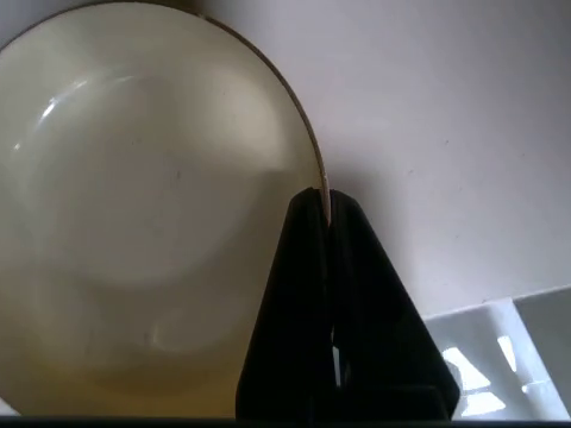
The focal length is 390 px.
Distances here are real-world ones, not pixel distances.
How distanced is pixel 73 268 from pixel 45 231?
0.02 m

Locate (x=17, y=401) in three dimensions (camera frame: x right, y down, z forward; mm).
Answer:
(-89, 63, 132)

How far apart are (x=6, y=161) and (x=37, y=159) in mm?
11

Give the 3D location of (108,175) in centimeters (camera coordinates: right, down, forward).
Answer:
(-7.0, -1.5, 15.6)

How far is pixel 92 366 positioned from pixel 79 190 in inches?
2.70

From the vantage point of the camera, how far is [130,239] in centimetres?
15.7

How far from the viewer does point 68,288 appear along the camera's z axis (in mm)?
158

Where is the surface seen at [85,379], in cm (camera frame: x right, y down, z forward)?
(-7.5, 6.2, 14.7)

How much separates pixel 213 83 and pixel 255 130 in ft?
0.07

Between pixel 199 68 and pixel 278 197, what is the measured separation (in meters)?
0.05

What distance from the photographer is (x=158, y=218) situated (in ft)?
0.51

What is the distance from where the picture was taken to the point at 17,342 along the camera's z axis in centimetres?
14.5

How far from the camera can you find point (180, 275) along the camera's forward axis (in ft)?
0.52

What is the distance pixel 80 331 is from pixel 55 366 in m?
0.01

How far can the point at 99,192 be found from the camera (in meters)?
0.16

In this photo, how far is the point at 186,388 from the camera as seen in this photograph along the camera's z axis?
14.6 cm

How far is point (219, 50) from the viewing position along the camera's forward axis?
5.20 inches

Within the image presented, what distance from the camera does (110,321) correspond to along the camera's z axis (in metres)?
0.16
